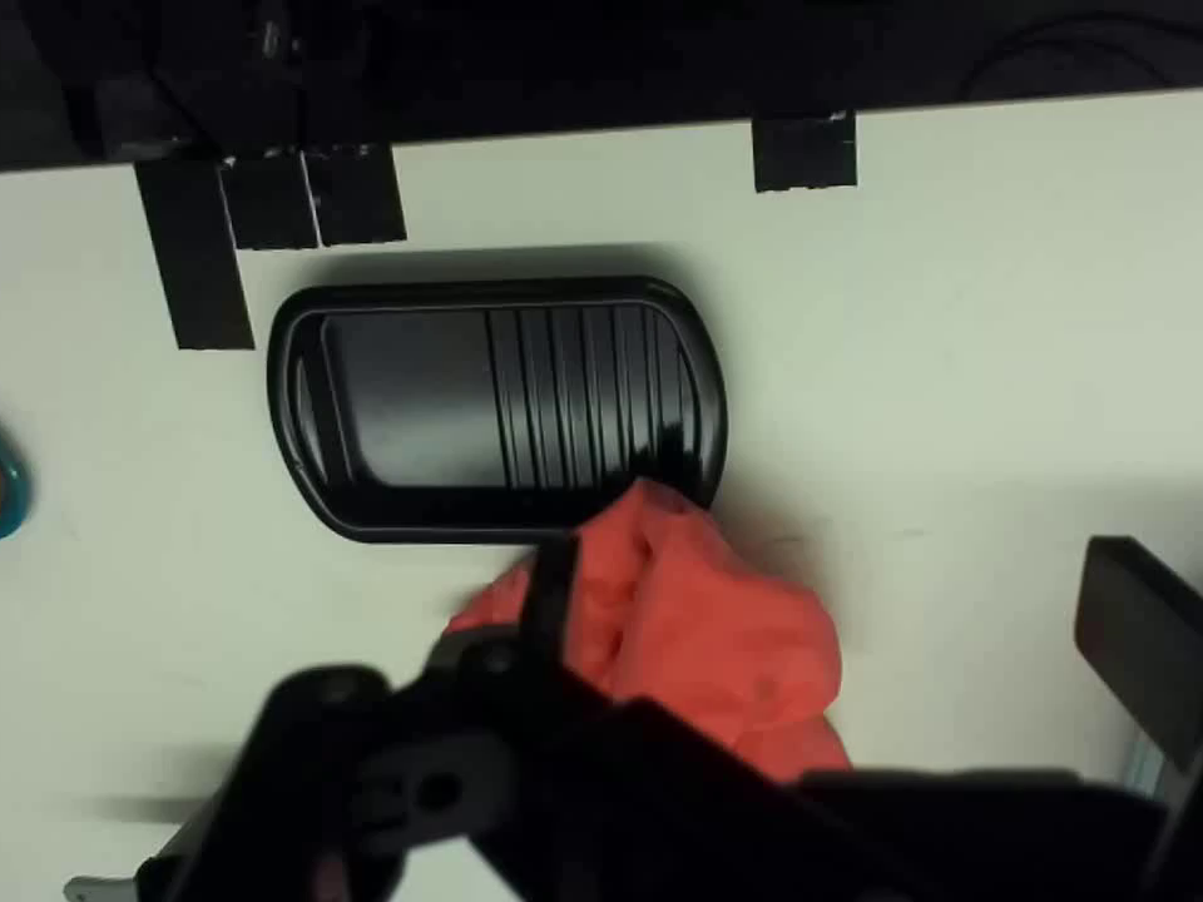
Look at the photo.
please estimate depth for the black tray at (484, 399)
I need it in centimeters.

~53.0 cm

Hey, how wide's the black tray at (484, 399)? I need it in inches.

~5.9 in

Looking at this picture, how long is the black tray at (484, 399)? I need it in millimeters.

~257 mm

